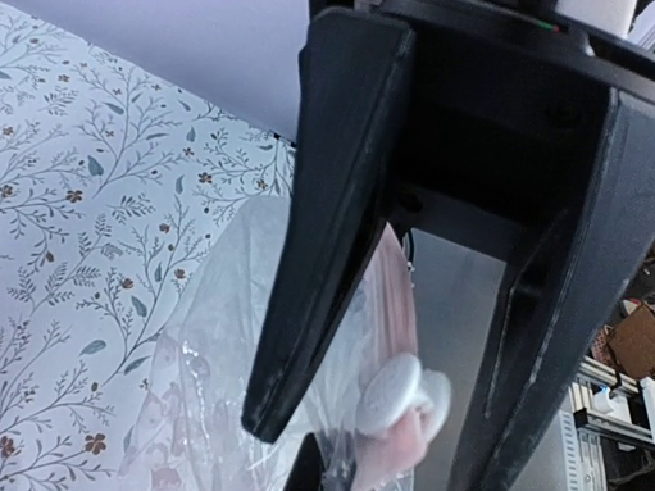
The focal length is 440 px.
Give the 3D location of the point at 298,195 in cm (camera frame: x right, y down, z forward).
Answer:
(-0.5, -0.8, 7.0)

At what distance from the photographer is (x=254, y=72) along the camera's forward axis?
613 millimetres

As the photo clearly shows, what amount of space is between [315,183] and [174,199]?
0.439 metres

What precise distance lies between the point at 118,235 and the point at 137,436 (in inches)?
7.89

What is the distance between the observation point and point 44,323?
0.319 m

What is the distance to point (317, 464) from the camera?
0.078 m

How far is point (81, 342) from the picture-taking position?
0.329 metres

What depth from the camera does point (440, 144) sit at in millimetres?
110

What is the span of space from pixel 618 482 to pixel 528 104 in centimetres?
99.4

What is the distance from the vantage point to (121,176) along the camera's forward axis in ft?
1.477

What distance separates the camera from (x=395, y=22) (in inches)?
2.89

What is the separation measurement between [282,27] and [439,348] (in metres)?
0.485

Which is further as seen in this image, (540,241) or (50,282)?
(50,282)

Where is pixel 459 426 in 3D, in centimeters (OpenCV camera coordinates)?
(15.8, 21.8, 48.0)

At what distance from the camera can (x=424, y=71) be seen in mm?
82

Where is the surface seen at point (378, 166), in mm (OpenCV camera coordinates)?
(9, -14, 78)

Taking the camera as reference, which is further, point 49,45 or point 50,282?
point 49,45

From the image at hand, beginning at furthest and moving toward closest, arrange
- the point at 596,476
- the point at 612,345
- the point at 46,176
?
the point at 612,345 → the point at 596,476 → the point at 46,176

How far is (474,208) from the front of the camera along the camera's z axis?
0.363 ft

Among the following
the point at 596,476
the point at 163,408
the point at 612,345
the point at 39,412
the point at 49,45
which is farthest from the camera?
the point at 612,345

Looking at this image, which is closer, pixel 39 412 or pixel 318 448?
pixel 318 448

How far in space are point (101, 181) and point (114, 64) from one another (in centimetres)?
23.5

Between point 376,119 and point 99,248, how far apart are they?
39.5 centimetres
